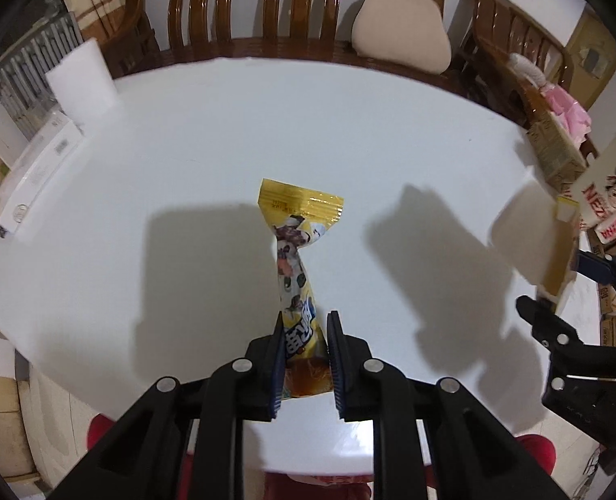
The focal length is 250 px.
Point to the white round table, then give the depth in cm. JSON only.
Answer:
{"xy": [188, 165], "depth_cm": 20.9}

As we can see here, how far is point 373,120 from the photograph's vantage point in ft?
0.813

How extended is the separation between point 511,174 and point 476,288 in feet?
0.646

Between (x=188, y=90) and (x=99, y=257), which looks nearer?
(x=99, y=257)

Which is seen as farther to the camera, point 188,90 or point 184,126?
point 188,90

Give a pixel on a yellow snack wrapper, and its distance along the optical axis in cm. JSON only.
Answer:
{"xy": [295, 275], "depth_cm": 10.1}

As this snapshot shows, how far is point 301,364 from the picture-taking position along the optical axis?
0.316 ft

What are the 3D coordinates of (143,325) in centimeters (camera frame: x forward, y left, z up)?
(15.4, 12.6, -5.7)

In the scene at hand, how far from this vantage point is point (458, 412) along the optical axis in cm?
5.0

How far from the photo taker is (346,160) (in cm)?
22.0

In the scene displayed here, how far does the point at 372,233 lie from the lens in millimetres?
193

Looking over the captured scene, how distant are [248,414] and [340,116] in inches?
10.77

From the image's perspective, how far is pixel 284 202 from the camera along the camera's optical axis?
11.2cm

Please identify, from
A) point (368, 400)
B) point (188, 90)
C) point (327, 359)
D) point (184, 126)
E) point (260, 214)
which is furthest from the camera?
point (188, 90)

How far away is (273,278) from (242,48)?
1.061 m

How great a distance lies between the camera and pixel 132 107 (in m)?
0.248

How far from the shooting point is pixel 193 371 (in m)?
0.147

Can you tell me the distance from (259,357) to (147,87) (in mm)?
422

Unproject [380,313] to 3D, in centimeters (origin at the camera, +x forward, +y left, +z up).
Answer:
(17.0, -5.2, -4.6)
